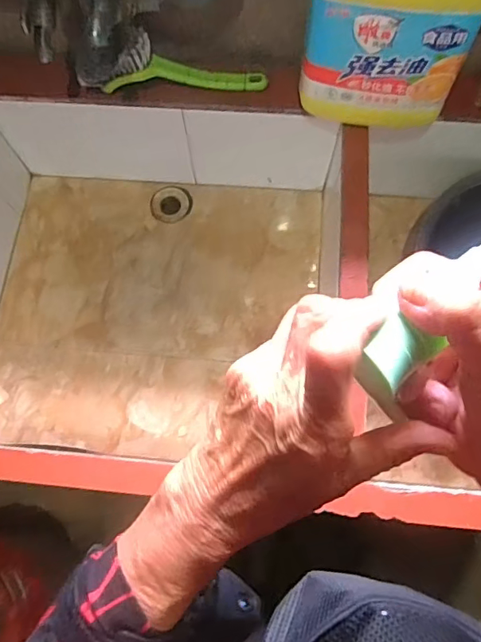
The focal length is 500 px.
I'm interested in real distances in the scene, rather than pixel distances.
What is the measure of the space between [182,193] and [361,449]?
0.697m

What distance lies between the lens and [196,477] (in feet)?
0.794

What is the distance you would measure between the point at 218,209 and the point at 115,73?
10.33 inches

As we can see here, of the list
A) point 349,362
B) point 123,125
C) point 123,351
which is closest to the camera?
point 349,362

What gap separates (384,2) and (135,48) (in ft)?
1.013

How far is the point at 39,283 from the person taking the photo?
802 mm

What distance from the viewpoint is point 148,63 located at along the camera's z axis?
65.5 cm

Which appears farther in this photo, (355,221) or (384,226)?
(384,226)

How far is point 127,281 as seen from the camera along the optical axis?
0.796 metres

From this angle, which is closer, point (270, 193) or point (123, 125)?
point (270, 193)

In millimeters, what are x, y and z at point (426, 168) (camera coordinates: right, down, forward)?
(271, -222, 725)

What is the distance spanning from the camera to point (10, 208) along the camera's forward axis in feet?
2.696

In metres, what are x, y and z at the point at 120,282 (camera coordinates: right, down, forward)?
(-0.192, -0.062, 0.797)

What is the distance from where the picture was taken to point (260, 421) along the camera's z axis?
0.214 m

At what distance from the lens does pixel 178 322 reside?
755 mm

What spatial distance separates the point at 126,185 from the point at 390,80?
1.536ft

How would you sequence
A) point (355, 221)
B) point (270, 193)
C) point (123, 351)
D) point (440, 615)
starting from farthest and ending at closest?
point (270, 193)
point (123, 351)
point (355, 221)
point (440, 615)

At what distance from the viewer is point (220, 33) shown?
0.676 metres

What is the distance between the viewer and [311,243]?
79.5 centimetres

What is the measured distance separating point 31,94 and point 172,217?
0.273m

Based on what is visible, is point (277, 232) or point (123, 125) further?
point (123, 125)

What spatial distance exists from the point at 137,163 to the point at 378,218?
1.627ft

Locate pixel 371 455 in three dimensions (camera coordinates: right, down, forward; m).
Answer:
(0.059, 0.061, 0.225)
